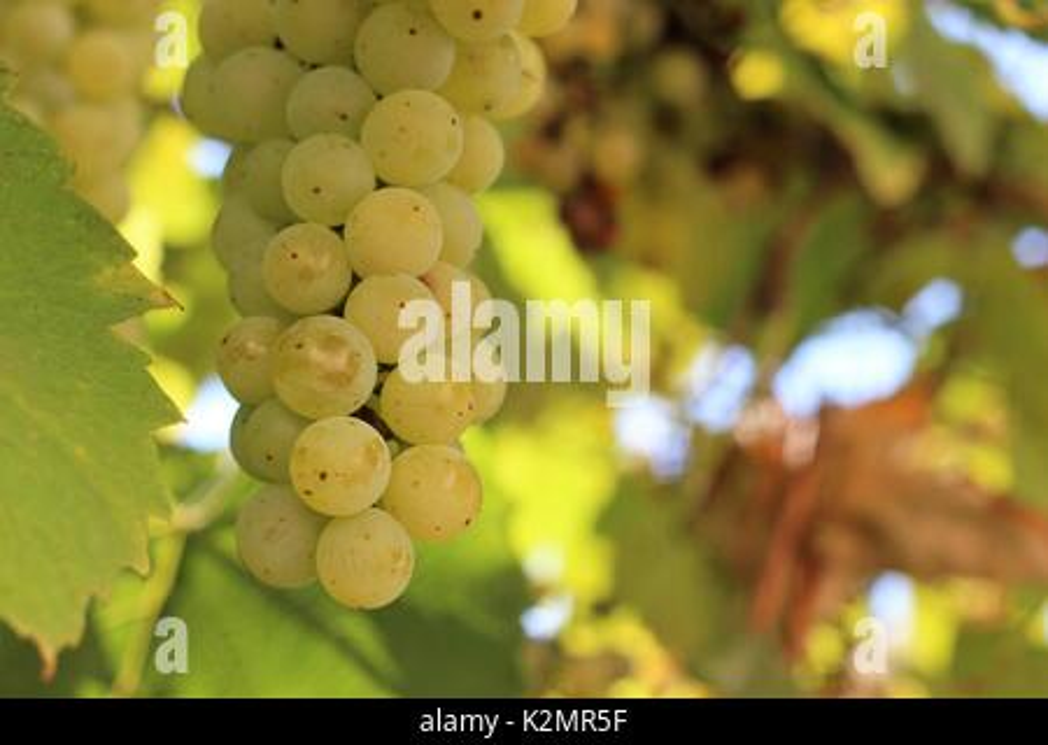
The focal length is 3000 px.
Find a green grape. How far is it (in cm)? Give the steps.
Position in the image: (324, 369)
Opposite edges: (275, 352), (373, 382)
Apparent size = √((373 − 275)² + (382 − 352)²) = 102 px
Physical size ≈ 1.3 cm
Distance = focal length × physical size / apparent size = 3000 × 1.3 / 102 = 38.2 cm
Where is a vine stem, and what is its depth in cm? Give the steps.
Position in the image: (168, 573)
Opposite edges: (115, 697), (227, 471)
Apparent size = √((227 − 115)² + (697 − 471)²) = 252 px
Physical size ≈ 4.4 cm
Distance = focal length × physical size / apparent size = 3000 × 4.4 / 252 = 52.4 cm
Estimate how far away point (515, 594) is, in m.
0.54
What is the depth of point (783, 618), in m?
0.66
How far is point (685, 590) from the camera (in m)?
0.67
